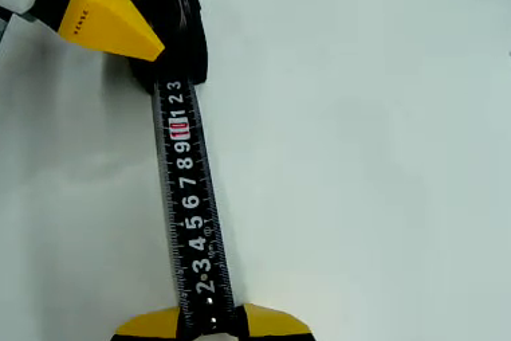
Width-wise, the tape measure comes in at 0.022 m.
